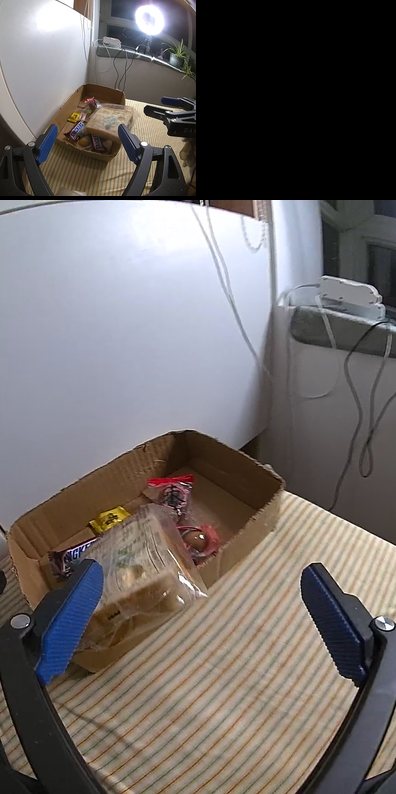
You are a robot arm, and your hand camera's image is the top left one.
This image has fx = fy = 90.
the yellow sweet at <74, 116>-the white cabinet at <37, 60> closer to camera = the white cabinet
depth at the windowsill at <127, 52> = 57.8 cm
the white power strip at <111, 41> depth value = 61.2 cm
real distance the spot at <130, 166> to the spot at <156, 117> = 15.8 cm
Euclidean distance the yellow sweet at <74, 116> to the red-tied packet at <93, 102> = 8.0 cm
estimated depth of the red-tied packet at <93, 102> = 31.8 cm
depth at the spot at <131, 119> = 19.7 cm
